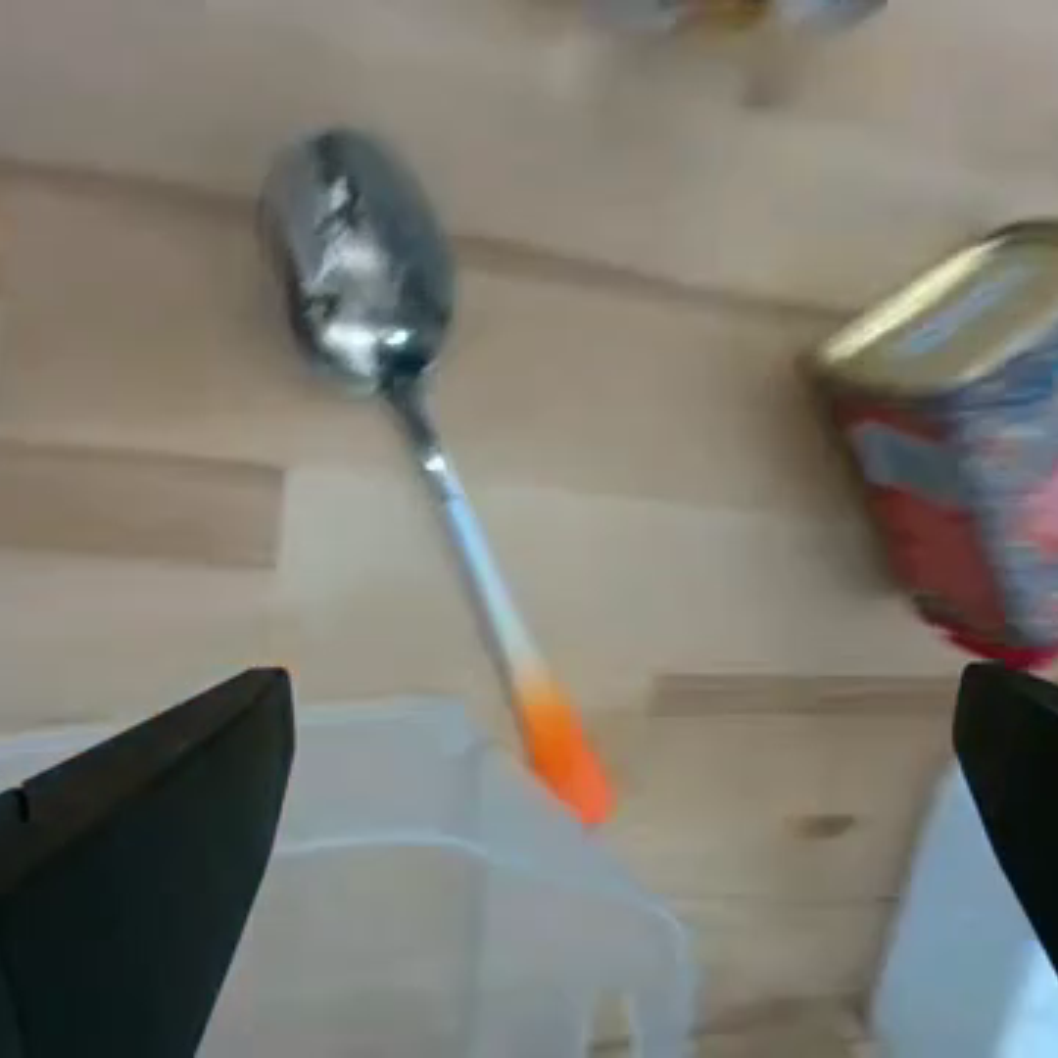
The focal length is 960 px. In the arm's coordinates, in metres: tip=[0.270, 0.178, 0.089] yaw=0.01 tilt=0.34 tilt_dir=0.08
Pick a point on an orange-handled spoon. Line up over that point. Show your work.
Orange-handled spoon: pixel (483, 574)
Going straight down, the gripper lands at: (426, 480)
Error right in the image ≈ 0.012 m
Error up in the image ≈ -0.023 m
Image right, in the arm's axes = (cos(yaw), sin(yaw)) = (cos(0.01), sin(0.01)) = (1.000, 0.010)
Image up, in the arm's axes = (-sin(yaw), cos(yaw)) = (-0.010, 1.000)
Move = error right × image right + error up × image up = 0.012 × (1.000, 0.010) + (-0.023) × (-0.010, 1.000) = (0.012, -0.023) m
Target = tip + move = (0.270, 0.178) + (0.012, -0.023) = (0.282, 0.155) m
Distance to move = √(0.012² + (-0.023)²) = 0.026 m
Lined up before moving (within 0.02 m)? 0.026 ≥ 0.02, so no
